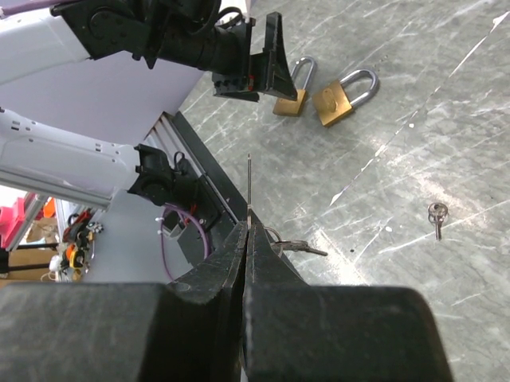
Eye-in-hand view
Question: What is the true length of the brass padlock near (331, 103), not its size in pixels? Roughly is fine. Tell me briefly.
Answer: Roughly 10 cm at its longest.

Question: Need the farther of the tiny metal key near (438, 210) and the brass padlock near (331, 103) from the camera. Answer in a sentence.
Answer: The brass padlock is more distant.

